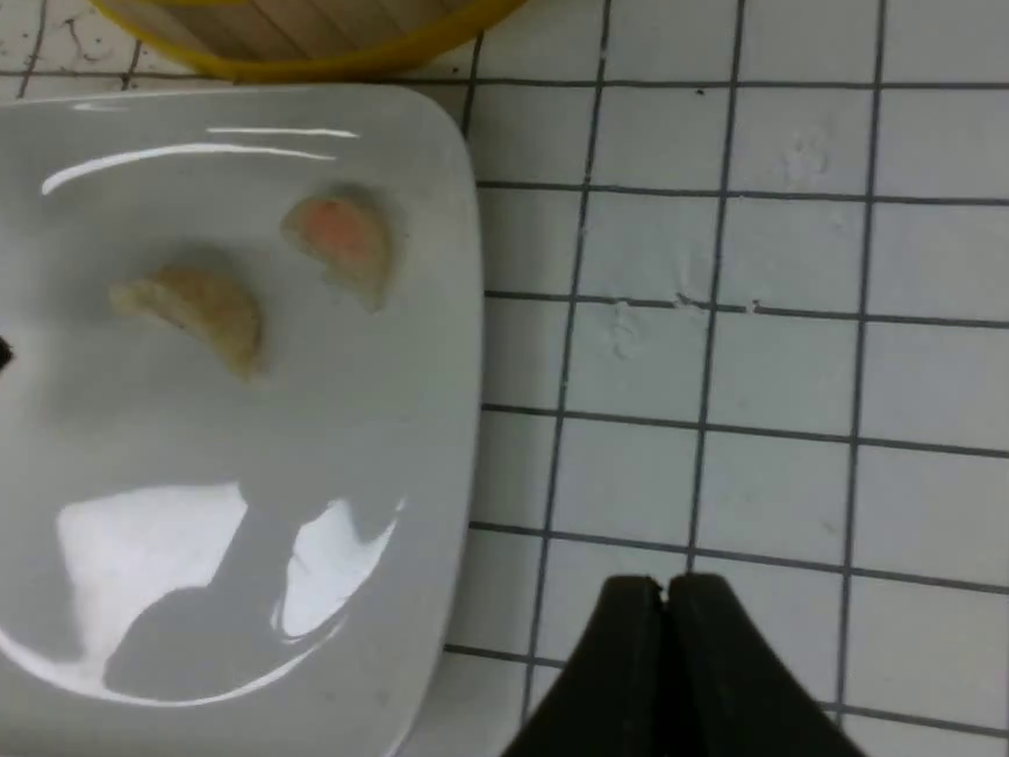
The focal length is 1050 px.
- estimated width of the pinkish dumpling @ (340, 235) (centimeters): 3.6
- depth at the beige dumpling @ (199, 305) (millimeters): 350
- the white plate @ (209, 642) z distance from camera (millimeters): 344
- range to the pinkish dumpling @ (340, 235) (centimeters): 34.6
